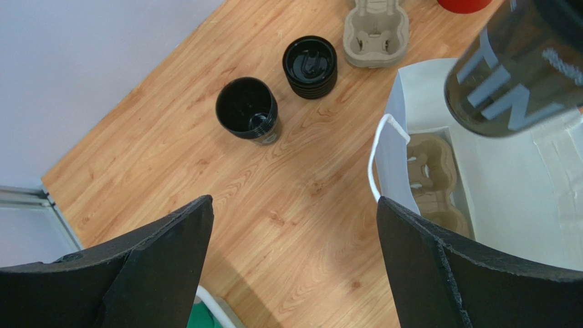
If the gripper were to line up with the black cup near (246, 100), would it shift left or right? left
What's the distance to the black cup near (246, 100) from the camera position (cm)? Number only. 48.8
